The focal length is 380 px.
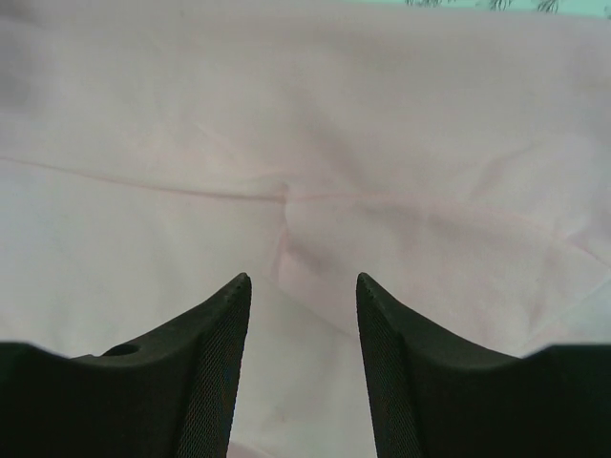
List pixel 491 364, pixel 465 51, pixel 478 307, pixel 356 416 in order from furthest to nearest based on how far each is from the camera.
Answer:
pixel 356 416 → pixel 478 307 → pixel 465 51 → pixel 491 364

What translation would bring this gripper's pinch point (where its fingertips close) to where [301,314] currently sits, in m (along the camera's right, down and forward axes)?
(-0.002, 0.035, 0.100)

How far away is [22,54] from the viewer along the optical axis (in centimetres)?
25.4

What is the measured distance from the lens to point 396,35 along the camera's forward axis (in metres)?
0.20

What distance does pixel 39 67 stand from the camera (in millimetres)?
253

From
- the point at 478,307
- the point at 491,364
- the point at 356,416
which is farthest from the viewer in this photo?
the point at 356,416

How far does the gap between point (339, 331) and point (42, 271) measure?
235mm

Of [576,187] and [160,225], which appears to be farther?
[160,225]

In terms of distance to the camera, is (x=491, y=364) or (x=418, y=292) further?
(x=418, y=292)

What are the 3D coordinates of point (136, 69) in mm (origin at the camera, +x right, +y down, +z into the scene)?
(-108, -105, 238)

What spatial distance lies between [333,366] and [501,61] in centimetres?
20.7

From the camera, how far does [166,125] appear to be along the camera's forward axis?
241 millimetres

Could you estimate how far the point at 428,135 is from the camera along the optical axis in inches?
8.22

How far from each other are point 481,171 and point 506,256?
0.167ft

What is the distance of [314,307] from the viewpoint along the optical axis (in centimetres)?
24.6

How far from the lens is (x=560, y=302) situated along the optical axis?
211mm

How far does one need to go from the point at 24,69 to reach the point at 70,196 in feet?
0.30

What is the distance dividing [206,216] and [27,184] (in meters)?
0.15

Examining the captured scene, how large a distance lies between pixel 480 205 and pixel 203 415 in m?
0.18

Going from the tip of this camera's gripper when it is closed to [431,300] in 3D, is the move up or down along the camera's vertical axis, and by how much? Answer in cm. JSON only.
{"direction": "down", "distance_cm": 2.1}

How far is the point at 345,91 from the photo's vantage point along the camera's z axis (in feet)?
0.70

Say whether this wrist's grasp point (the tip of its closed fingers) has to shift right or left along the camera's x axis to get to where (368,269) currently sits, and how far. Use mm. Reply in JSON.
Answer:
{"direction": "right", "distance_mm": 40}

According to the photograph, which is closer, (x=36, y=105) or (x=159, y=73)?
(x=159, y=73)

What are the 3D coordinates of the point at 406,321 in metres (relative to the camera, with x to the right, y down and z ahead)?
(0.026, 0.022, 0.095)

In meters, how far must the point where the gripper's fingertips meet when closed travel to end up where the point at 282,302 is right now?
0.11

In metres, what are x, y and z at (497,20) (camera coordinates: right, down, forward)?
(0.099, -0.109, 0.191)

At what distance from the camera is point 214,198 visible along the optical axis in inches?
9.64
